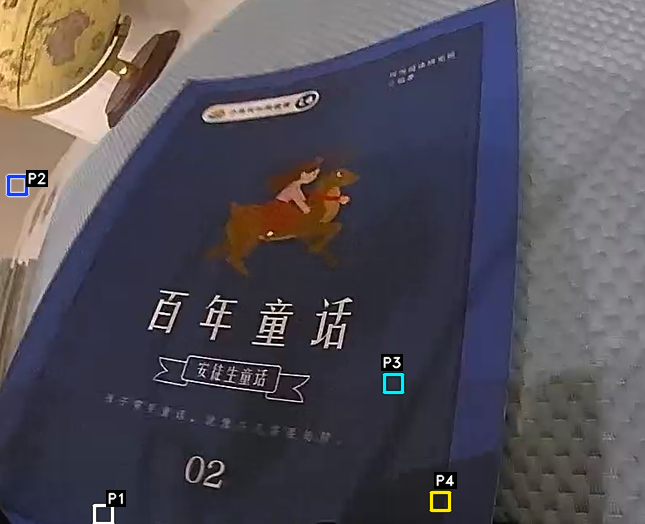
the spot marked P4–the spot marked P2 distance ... 2089 mm.
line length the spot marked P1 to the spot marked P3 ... 109 mm.
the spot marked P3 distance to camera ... 136 mm.
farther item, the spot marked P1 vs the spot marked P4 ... The spot marked P1.
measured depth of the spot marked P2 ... 1756 mm.
